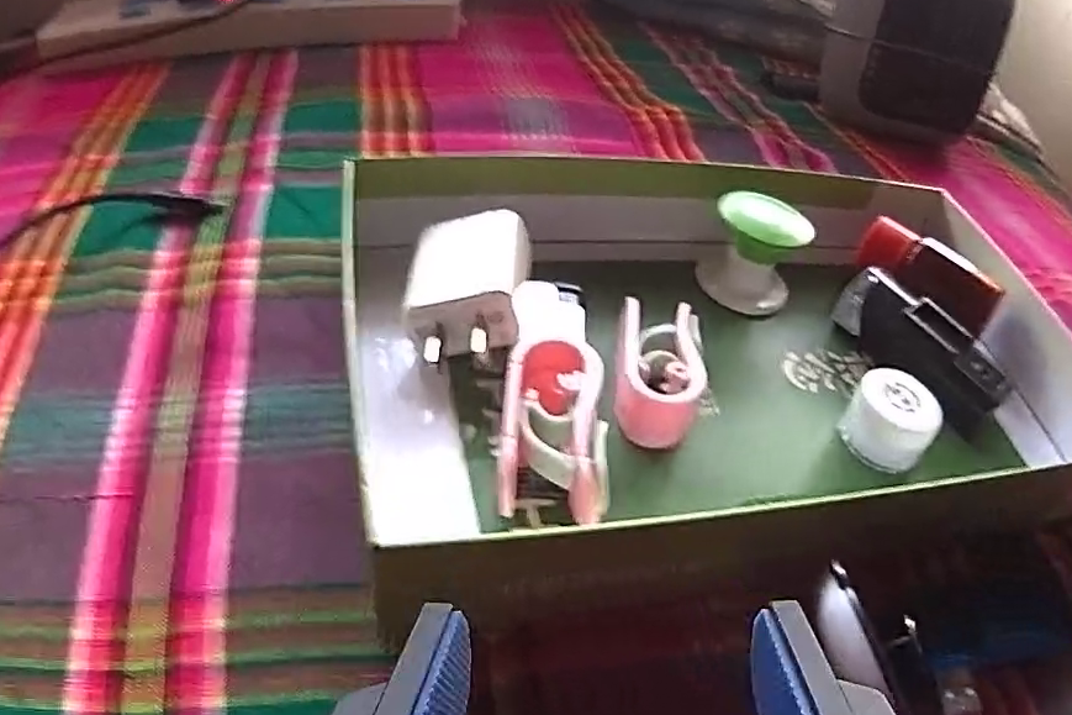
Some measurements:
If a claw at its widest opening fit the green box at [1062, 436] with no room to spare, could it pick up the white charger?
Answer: yes
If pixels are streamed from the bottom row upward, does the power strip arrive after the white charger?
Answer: yes
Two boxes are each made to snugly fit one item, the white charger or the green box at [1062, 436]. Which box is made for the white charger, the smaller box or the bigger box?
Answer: the smaller box
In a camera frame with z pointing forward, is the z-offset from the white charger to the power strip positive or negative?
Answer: positive
